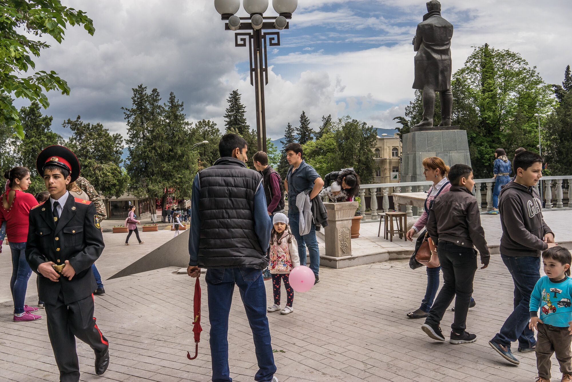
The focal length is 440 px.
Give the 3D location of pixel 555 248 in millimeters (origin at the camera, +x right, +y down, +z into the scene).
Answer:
(2137, 458, 3461)

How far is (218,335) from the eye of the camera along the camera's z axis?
3.42 metres

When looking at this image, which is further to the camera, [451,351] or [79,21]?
[79,21]

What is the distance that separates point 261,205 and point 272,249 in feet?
6.93

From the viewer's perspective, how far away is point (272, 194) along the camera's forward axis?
6.92 metres

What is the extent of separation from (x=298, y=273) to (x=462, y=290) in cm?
178

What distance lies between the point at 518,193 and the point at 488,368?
1.58m

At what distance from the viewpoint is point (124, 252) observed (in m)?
15.0

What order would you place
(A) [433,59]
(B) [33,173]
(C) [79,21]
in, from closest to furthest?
(C) [79,21], (A) [433,59], (B) [33,173]

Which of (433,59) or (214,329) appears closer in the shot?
(214,329)

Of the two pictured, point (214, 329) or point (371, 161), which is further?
point (371, 161)

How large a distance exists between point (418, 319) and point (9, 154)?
6098cm

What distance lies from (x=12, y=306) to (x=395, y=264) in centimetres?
661

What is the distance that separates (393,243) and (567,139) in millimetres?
43386

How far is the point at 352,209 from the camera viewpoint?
8156mm

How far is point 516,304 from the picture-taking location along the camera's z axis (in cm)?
411

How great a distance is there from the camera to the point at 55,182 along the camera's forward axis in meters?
3.52

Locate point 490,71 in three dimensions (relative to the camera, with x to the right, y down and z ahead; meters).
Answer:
(21.36, -12.47, 45.69)

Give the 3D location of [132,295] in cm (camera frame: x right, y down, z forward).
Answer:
(-243, 166, 693)

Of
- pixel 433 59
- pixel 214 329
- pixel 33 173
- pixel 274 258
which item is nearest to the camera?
pixel 214 329

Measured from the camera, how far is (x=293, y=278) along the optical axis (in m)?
5.14

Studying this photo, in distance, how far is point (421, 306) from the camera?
5.45 metres

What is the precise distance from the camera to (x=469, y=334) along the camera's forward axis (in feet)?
14.7
